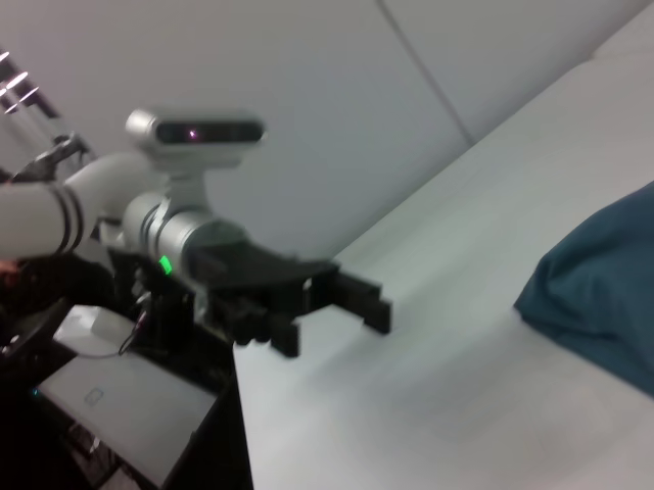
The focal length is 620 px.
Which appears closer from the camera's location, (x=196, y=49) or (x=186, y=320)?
(x=196, y=49)

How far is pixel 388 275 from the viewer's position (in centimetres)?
65.8

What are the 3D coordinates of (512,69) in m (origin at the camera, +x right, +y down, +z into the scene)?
(0.241, -0.239, 0.838)

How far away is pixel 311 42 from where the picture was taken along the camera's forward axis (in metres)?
0.78

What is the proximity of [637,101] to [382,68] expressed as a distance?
0.32m

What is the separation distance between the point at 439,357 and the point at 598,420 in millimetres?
151

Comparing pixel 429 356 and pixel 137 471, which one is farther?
pixel 137 471

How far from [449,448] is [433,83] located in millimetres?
565

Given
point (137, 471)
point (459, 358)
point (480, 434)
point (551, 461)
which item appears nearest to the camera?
point (551, 461)

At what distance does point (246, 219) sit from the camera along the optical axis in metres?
0.82

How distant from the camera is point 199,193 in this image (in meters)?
0.48

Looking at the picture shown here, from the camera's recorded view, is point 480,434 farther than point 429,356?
No

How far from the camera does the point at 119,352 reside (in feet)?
5.54

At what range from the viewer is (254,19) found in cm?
75.7

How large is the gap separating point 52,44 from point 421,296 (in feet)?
1.67

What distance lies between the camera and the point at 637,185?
0.49 m

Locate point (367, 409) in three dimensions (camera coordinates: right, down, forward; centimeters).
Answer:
(2.6, 12.3, 47.0)

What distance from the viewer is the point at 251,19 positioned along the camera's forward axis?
0.76m

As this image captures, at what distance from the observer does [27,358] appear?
168.7cm

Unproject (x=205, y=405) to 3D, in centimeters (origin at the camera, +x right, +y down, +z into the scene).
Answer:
(-35.1, 43.9, 172.2)

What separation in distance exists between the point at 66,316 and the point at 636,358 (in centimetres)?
166.5

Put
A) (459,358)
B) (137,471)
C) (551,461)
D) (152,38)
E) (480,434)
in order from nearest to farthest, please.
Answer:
(551,461) < (480,434) < (459,358) < (152,38) < (137,471)

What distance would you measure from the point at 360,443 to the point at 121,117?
50.9 centimetres
